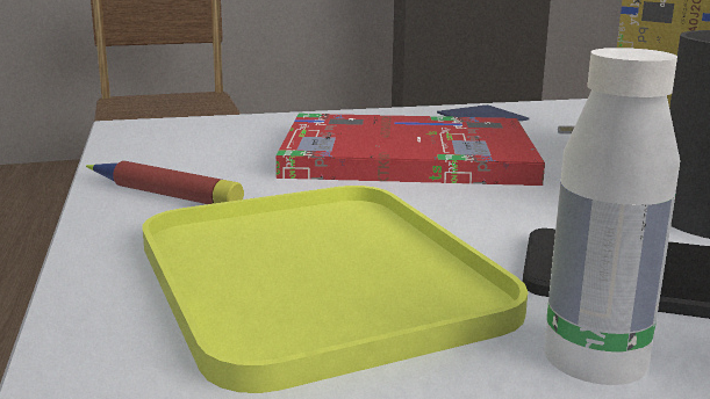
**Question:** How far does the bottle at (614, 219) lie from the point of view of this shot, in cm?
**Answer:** 27.7 cm.

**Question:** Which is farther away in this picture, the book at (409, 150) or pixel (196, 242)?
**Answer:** The book at (409, 150).

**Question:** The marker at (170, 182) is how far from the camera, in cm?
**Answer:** 48.6 cm.

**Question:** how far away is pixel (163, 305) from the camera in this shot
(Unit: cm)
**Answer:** 35.6 cm.

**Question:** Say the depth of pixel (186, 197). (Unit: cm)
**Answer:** 48.4 cm.

